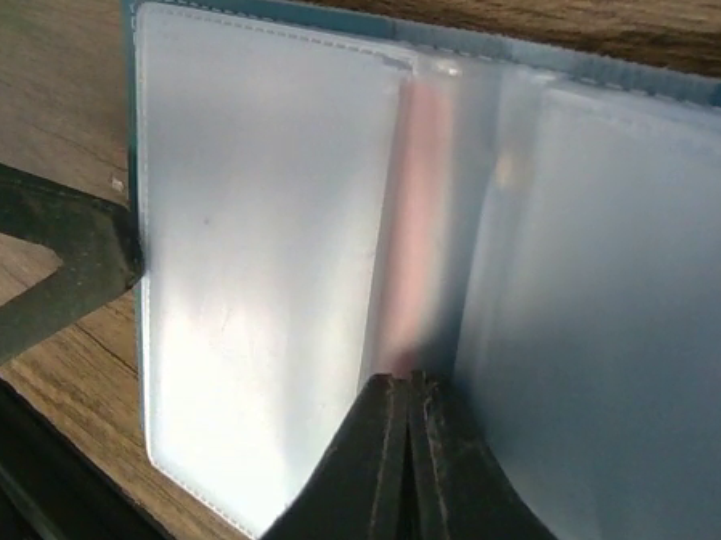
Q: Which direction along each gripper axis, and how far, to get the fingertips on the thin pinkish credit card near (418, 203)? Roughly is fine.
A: 0 cm to the right, 3 cm up and 1 cm forward, gripper frame.
